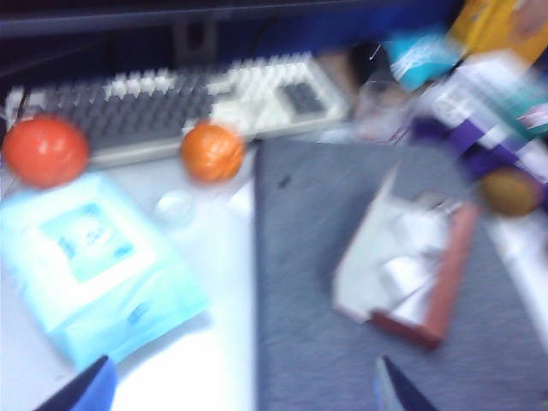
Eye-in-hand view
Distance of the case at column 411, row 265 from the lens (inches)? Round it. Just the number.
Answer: 15
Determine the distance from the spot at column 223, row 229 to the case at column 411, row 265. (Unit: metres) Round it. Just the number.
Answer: 0.21
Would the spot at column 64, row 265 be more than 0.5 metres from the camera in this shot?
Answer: nope
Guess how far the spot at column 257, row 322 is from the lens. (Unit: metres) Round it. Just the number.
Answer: 0.36
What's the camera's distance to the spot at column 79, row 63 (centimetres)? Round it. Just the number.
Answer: 56
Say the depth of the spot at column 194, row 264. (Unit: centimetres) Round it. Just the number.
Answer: 42
